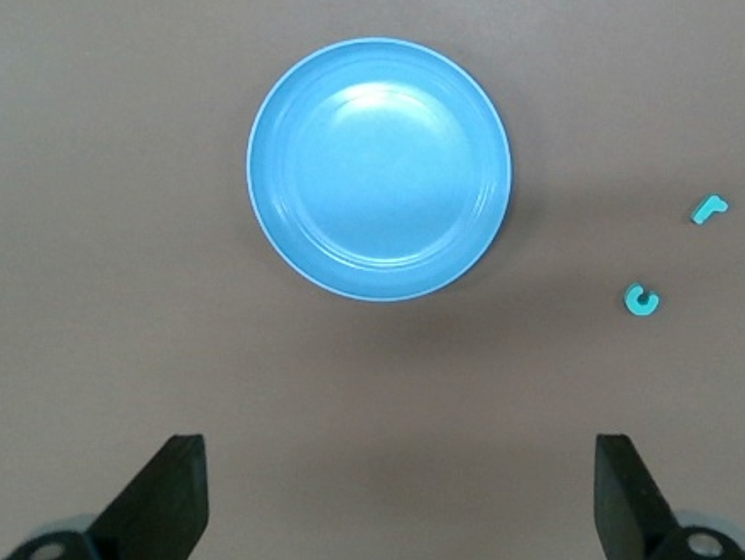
**Question:** Figure out the three-component gripper-frame offset to the blue plate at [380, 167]. A rough figure will do.
**Answer:** Left 4cm, up 6cm, forward 35cm

